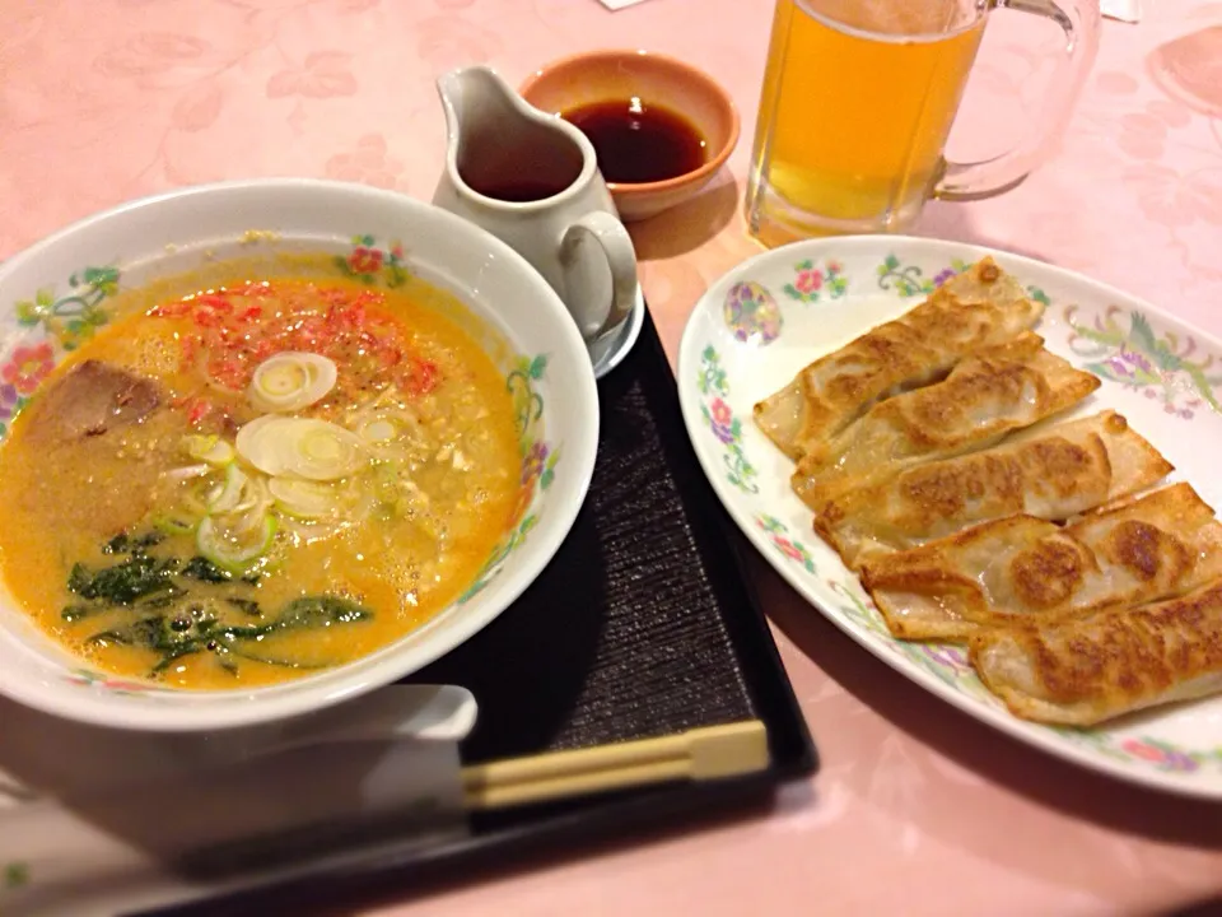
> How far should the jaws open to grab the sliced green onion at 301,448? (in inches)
About 0.7 in.
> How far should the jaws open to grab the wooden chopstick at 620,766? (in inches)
About 0.5 in.
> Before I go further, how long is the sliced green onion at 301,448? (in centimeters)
About 3.8 cm.
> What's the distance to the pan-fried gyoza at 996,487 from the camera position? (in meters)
About 0.378 m.
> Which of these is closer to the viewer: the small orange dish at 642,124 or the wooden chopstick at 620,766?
The wooden chopstick.
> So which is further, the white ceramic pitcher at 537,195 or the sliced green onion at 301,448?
The white ceramic pitcher.
